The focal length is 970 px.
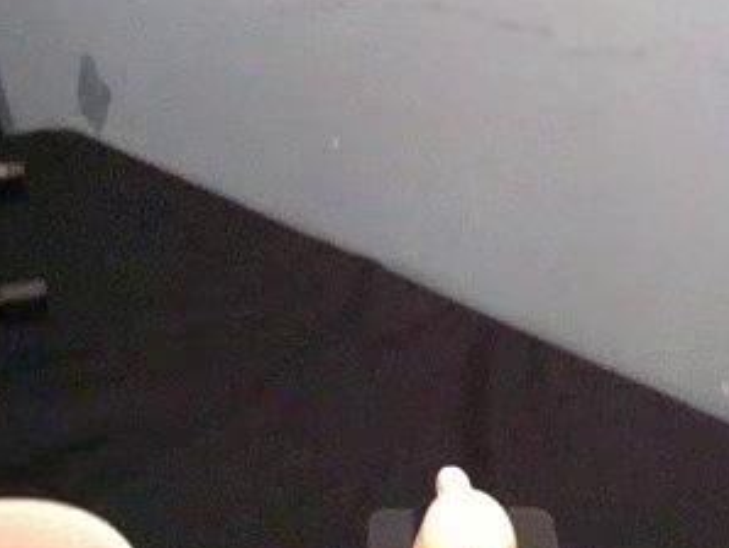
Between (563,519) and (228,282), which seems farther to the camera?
(228,282)

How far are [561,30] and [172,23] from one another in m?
0.363

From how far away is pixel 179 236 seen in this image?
69.8 centimetres

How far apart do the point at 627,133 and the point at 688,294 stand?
85mm

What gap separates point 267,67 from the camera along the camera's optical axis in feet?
2.154

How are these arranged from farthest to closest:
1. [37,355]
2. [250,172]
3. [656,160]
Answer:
[250,172] > [37,355] > [656,160]

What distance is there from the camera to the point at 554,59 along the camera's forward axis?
471mm

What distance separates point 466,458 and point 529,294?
0.128 m

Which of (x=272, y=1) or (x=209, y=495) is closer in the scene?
(x=209, y=495)

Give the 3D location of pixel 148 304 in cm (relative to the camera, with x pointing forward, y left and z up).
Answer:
(61.1, 13.4, -1.9)

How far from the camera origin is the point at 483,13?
0.494 m

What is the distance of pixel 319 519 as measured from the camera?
0.429 metres

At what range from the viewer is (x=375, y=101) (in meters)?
0.586

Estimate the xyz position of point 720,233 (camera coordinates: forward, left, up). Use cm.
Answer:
(43.8, -16.5, 1.9)

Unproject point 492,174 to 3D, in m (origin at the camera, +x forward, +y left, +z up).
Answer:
(0.534, -0.072, 0.056)

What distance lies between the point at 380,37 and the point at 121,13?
0.308 metres

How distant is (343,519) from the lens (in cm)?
42.8

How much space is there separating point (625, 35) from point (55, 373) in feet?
1.171

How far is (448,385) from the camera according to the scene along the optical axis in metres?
0.508

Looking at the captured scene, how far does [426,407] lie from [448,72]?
184 millimetres

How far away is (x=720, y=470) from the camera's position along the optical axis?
43.2 centimetres

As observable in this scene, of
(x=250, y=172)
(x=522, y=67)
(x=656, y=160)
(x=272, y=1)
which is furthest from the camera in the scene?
(x=250, y=172)
